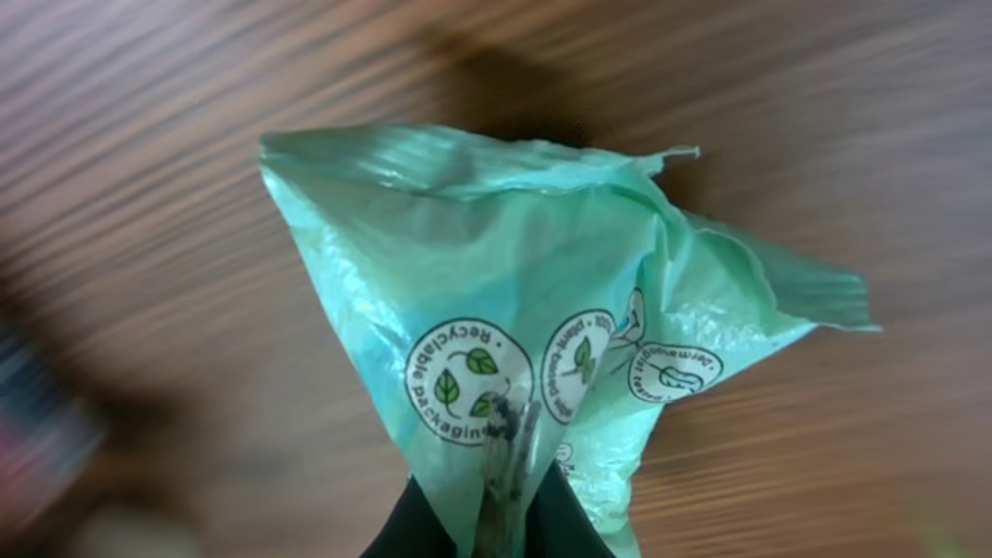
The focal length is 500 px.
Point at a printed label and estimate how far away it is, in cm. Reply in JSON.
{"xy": [470, 363], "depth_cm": 6.4}
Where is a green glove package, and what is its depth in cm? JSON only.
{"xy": [521, 281], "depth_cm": 6.6}
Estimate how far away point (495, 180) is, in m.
0.069
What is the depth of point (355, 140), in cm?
6.8
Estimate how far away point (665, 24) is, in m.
0.071
